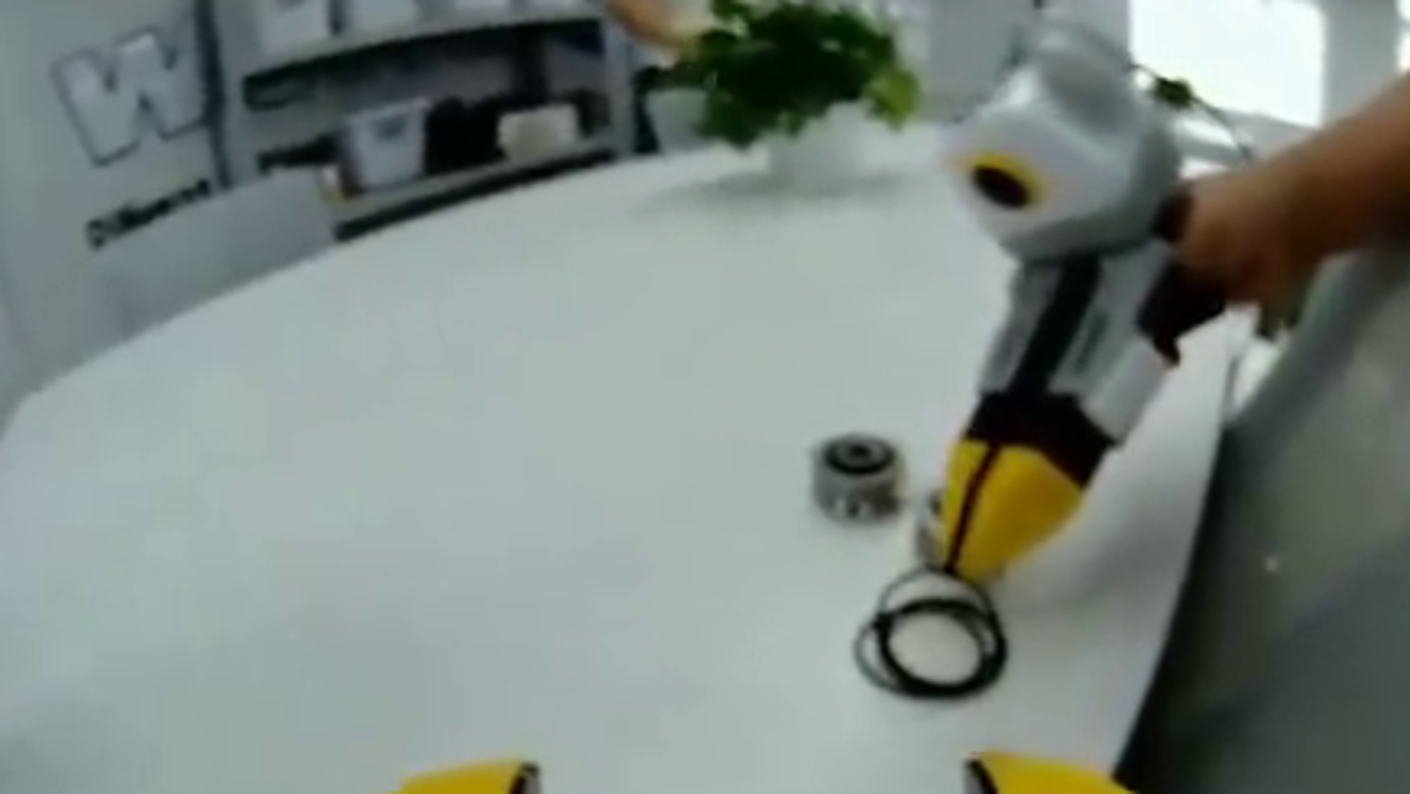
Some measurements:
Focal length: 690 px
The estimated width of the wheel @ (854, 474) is 38 millimeters.
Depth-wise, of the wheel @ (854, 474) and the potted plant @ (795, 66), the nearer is the wheel.
